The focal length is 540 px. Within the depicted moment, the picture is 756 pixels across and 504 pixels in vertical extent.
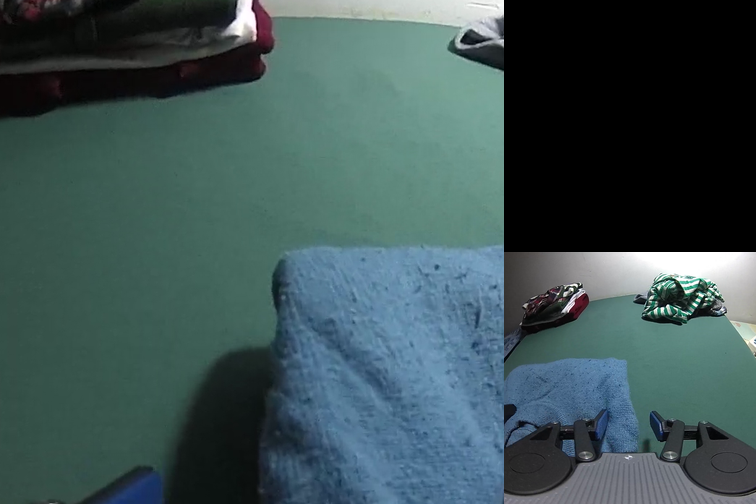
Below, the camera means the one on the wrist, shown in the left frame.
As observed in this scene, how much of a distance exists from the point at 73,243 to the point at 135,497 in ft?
0.655

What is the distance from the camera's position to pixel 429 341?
0.158 meters

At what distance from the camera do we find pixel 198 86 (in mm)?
434

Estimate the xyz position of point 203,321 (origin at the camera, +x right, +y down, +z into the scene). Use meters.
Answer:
(-0.023, 0.032, 0.248)

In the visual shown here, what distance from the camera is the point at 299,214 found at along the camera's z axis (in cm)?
30.6

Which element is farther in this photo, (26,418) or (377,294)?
(26,418)

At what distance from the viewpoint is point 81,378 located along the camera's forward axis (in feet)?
0.742

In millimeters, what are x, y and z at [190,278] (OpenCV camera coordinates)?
(-31, 13, 270)

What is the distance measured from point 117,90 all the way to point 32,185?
128 mm

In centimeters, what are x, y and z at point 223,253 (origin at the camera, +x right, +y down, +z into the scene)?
(-1.5, 0.1, 28.3)

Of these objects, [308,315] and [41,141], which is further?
[41,141]

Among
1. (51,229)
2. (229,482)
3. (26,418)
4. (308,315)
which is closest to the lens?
(308,315)

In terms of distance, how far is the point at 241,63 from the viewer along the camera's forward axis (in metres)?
0.429

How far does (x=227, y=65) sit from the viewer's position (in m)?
0.426

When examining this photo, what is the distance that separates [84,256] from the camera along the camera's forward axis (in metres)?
0.285

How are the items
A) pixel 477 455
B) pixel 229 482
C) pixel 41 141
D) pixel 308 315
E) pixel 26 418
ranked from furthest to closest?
pixel 41 141 > pixel 26 418 > pixel 229 482 > pixel 308 315 > pixel 477 455

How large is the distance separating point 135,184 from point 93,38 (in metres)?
0.143

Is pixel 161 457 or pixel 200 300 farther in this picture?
pixel 200 300

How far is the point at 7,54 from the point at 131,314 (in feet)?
0.876

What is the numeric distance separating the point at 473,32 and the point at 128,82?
364 mm

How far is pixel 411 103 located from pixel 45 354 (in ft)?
1.103

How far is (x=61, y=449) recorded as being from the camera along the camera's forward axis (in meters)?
0.200

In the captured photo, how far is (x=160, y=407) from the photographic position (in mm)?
215
